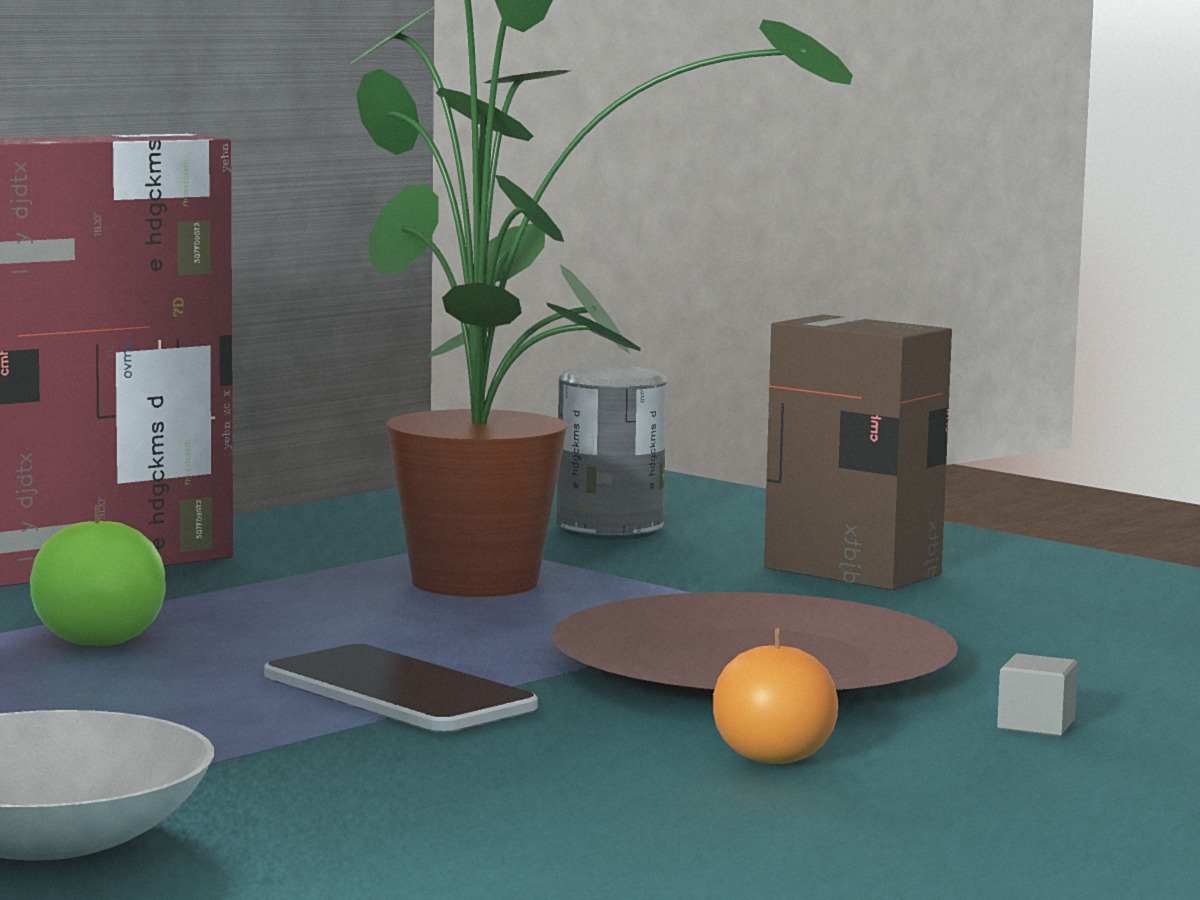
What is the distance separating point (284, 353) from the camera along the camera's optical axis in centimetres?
214.9

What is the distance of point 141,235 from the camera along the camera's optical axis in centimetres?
167.9

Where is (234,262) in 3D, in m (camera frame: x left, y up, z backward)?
(0.285, 0.146, -2.098)

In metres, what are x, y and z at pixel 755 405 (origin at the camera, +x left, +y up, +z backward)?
(-0.362, 0.104, -6.277)

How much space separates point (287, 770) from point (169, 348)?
47.9cm

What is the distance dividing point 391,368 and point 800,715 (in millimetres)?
1003

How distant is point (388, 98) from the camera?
1.671 m

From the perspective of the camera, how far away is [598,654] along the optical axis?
1475mm

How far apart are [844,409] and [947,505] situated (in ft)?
14.949

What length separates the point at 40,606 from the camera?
1498 mm

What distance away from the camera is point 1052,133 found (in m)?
6.786

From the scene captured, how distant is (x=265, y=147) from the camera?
210.6cm

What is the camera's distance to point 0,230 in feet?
5.323

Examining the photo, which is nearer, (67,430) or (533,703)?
(533,703)

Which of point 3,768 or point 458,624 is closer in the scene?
point 3,768

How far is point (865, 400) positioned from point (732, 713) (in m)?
0.432

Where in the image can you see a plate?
(746, 621)

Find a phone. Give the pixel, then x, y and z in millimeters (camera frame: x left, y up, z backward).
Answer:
[401,687], at (104, -125, -1413)
